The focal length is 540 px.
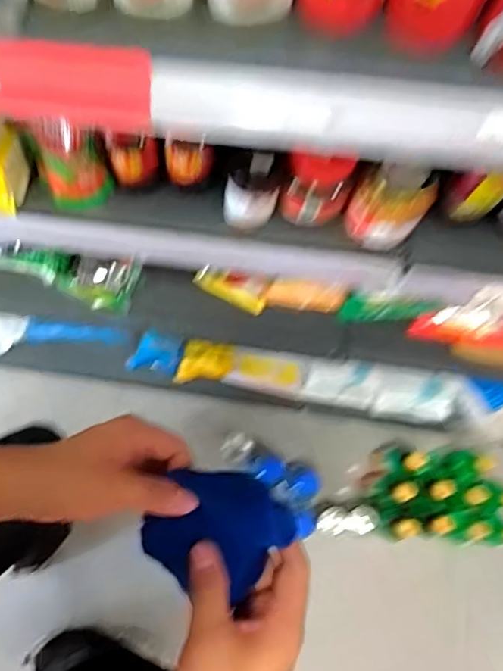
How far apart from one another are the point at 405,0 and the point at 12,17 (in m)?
0.28

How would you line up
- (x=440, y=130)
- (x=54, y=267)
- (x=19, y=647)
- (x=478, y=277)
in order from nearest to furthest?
(x=440, y=130), (x=478, y=277), (x=54, y=267), (x=19, y=647)

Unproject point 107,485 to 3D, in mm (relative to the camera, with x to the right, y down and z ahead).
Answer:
(-101, 102, 363)

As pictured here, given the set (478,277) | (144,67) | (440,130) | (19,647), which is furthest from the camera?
(19,647)

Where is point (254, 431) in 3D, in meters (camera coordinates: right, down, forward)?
(-0.004, 0.217, 1.266)

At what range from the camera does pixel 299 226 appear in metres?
0.65

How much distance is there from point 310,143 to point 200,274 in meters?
0.51

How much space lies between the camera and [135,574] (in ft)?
3.67

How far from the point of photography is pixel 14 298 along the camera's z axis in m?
0.91

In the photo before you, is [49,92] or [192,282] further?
[192,282]

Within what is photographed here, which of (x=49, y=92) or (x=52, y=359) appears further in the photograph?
(x=52, y=359)

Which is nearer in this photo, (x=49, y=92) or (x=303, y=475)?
(x=49, y=92)

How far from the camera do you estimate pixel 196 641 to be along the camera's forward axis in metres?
0.34

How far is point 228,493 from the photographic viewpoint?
1.252 feet

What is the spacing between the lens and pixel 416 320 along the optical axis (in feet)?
3.06

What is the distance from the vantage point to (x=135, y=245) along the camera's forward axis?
2.230 ft

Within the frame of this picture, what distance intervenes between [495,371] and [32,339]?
86.5 centimetres

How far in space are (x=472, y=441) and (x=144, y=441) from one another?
0.94m

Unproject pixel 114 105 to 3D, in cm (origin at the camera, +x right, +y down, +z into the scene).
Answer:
(-10.5, -17.3, 39.5)

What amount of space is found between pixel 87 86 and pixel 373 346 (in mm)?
687

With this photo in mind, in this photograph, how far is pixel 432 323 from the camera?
0.94m

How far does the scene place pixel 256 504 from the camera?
0.38 metres

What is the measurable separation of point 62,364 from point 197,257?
606 mm
